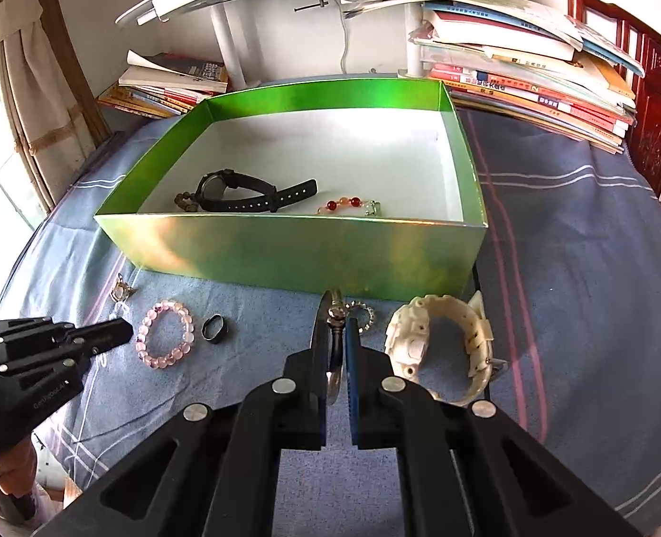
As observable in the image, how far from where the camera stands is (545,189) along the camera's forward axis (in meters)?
0.219

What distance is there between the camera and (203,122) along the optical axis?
29.6 centimetres

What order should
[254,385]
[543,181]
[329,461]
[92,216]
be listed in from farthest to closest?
[92,216] > [543,181] > [254,385] > [329,461]

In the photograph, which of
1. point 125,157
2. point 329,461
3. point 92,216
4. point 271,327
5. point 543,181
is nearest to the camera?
point 329,461

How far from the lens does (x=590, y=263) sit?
16.8 cm

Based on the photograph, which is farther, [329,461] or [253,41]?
[253,41]

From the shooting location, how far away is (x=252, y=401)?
0.233 ft

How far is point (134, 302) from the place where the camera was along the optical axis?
0.710 ft

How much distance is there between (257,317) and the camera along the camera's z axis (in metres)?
0.195

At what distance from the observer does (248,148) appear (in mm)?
324

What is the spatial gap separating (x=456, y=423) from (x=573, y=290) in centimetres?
17.6

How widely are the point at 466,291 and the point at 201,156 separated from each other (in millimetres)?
309

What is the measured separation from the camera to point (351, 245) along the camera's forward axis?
0.146m

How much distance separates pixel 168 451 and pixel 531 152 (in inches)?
14.35

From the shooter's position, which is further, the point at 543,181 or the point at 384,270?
the point at 543,181

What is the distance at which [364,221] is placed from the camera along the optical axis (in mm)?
130

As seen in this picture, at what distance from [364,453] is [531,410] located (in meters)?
0.100

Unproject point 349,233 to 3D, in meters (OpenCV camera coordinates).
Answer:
(0.009, -0.017, 0.139)

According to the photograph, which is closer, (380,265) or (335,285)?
(380,265)

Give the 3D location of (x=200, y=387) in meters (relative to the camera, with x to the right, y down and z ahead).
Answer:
(-0.086, 0.079, 0.168)

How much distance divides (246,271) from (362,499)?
0.518 ft

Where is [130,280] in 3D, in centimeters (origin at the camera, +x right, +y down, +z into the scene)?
(-19.2, 1.4, 23.3)

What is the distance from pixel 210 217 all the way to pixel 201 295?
0.088m
